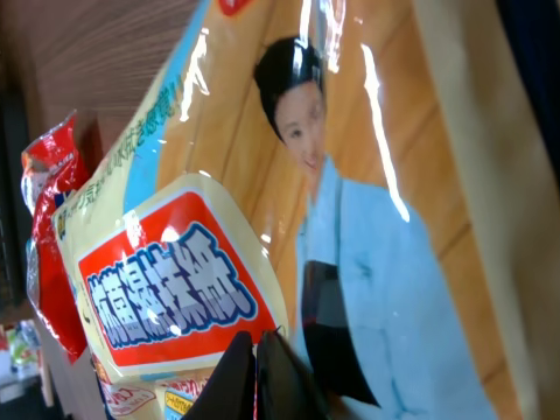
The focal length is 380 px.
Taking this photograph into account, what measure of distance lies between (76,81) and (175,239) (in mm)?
223

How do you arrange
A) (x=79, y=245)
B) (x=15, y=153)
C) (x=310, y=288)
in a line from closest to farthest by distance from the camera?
1. (x=310, y=288)
2. (x=79, y=245)
3. (x=15, y=153)

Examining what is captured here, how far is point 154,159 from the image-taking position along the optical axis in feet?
0.330

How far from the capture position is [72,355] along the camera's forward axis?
231mm

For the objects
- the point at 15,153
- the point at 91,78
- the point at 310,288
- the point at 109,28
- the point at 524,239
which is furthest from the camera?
the point at 15,153

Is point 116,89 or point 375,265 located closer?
point 375,265

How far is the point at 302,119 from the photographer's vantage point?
0.232 ft

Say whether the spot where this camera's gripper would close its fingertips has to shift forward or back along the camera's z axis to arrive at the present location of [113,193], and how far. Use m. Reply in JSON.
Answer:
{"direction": "forward", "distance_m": 0.024}

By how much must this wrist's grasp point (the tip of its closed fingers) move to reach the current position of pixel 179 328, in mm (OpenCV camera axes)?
(-23, 0, 15)

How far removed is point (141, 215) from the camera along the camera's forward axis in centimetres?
10.7

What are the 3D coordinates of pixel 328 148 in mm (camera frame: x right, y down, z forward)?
(8, -11, 68)

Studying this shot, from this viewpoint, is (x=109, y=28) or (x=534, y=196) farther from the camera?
(x=109, y=28)

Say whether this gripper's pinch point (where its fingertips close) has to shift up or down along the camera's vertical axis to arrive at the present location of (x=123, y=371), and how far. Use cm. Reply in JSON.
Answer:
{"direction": "down", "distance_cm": 2.6}

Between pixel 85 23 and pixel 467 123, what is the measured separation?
0.821 ft

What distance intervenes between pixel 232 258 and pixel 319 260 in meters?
0.026

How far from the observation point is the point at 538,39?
0.056 m

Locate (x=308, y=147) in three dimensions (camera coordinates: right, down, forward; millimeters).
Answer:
(5, -12, 71)

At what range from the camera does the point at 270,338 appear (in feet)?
0.275

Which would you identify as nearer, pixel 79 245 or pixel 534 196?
pixel 534 196

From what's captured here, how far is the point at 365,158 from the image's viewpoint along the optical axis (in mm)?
63

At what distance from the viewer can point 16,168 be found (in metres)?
0.507

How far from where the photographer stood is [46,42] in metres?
0.329

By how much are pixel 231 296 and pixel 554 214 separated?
67 millimetres

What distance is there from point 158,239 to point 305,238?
48 millimetres

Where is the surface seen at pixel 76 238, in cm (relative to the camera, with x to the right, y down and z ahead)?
(-8.0, 1.1, 14.3)

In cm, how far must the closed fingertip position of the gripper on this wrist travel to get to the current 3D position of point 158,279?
3.5

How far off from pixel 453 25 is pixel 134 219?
9.1 centimetres
